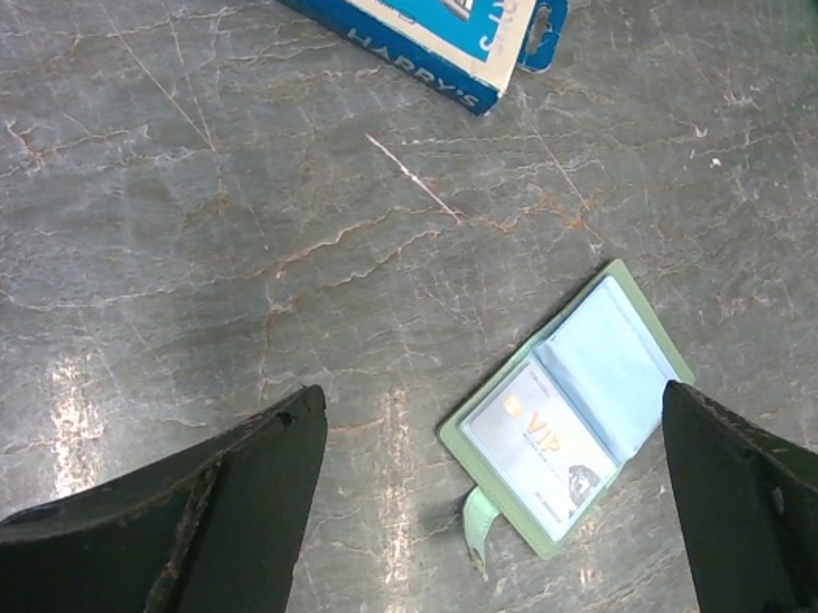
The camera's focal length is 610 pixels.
To bring the blue-and-white box located at (445,10) into line with the stationary gripper, toward which side of the picture should it be moved? Answer: right
From the gripper, is the credit card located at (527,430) toward the left or right edge of the image? Answer: right
Relative to where the blue-and-white box located at (445,10) is in the frame, is the credit card up or down? Answer: down
